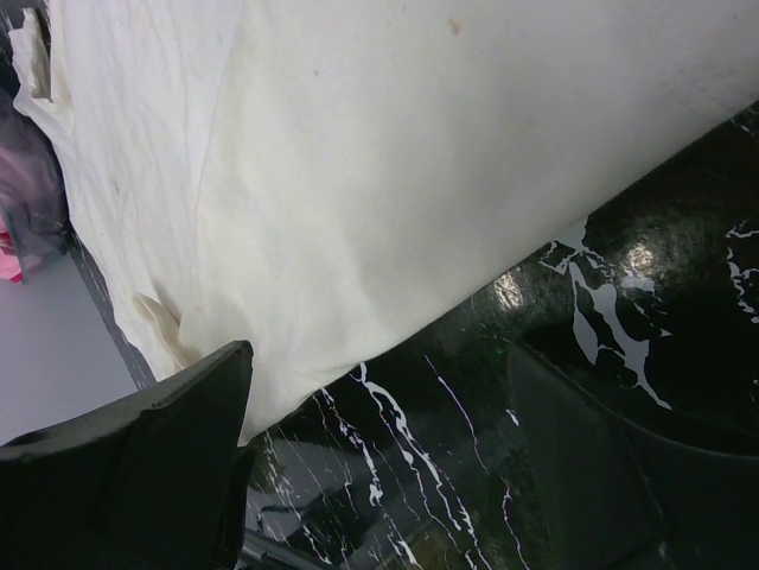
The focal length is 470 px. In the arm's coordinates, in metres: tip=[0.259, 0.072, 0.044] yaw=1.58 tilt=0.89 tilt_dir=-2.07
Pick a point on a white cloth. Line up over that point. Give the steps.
White cloth: pixel (299, 177)
Spot straight below the gripper: (433, 320)
Error right in the image ≈ -0.078 m
Error up in the image ≈ 0.037 m
Image right, in the arm's axes = (cos(yaw), sin(yaw)) = (cos(1.58), sin(1.58)) = (-0.009, 1.000)
Image up, in the arm's axes = (-sin(yaw), cos(yaw)) = (-1.000, -0.009)
Move = error right * image right + error up * image up = -0.078 * (-0.009, 1.000) + 0.037 * (-1.000, -0.009) = (-0.036, -0.078) m
Goal = tip + move = (0.259, 0.072) + (-0.036, -0.078) = (0.223, -0.006) m
Distance to move = sqrt((-0.036)^2 + (-0.078)^2) = 0.086 m
Lined up before moving (within 0.02 m)? 0.086 >= 0.02, so no
